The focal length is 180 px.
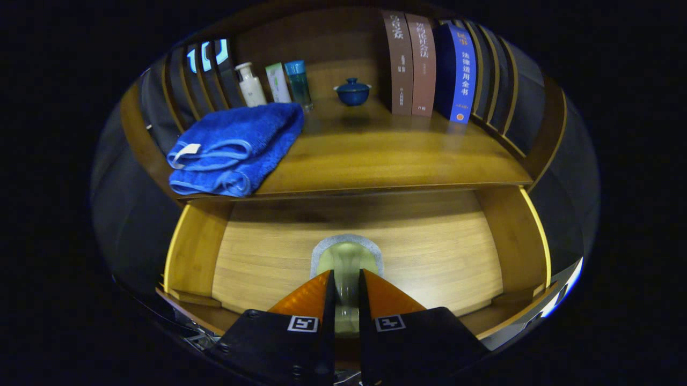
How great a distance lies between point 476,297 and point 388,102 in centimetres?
44.1

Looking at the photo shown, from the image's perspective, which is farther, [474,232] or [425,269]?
[474,232]

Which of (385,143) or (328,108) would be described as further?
(328,108)

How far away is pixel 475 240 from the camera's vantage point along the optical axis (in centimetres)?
21.7

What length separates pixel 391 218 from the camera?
0.855ft

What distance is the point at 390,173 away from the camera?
167 millimetres

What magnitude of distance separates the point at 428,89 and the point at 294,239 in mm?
352

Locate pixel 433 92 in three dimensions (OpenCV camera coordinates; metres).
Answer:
(0.142, -0.205, 0.211)

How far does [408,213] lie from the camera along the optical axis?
0.262 metres

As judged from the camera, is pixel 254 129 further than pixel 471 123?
No

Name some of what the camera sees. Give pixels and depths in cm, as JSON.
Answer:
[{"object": "white bottle", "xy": [251, 84], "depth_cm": 23.3}, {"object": "teal bottle", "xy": [298, 81], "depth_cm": 24.8}, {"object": "folded blue towel", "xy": [231, 147], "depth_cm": 15.1}, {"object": "blue lidded bowl", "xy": [352, 92], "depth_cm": 26.1}, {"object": "countertop", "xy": [386, 155], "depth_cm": 18.7}, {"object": "wooden drawer", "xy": [440, 257], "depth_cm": 21.2}]

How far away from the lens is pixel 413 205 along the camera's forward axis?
0.887 ft

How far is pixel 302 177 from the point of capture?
0.176 m

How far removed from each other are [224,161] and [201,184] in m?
0.054

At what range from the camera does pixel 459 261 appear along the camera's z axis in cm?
20.3

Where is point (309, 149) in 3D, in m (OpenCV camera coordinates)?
(-0.048, -0.074, 0.211)

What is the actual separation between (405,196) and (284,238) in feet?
0.692

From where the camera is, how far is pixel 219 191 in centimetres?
16.2
